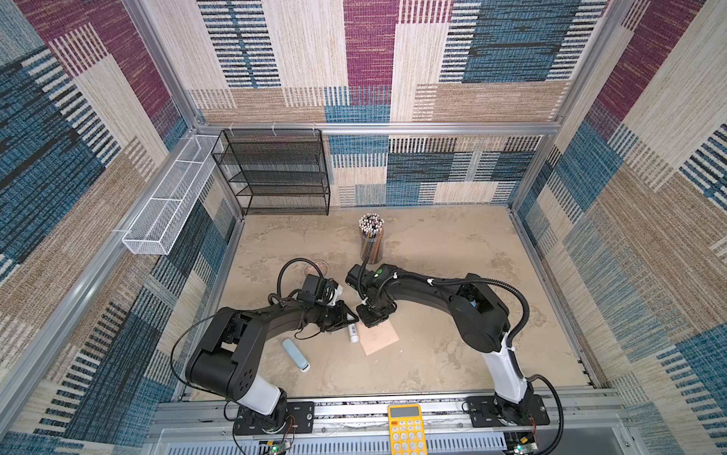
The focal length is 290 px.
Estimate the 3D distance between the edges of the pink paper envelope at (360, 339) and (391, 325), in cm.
10.4
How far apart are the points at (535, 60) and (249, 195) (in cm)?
107.1
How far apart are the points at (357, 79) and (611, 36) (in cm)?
67.6
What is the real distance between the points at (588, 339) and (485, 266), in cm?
36.1
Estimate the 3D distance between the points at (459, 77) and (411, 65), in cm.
15.0
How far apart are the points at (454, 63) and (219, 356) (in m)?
0.915
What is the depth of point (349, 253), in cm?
108.6
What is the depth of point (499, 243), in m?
1.118
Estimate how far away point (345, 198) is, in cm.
122.7
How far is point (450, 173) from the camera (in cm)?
114.0
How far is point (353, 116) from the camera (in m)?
0.948
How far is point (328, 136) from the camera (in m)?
1.009
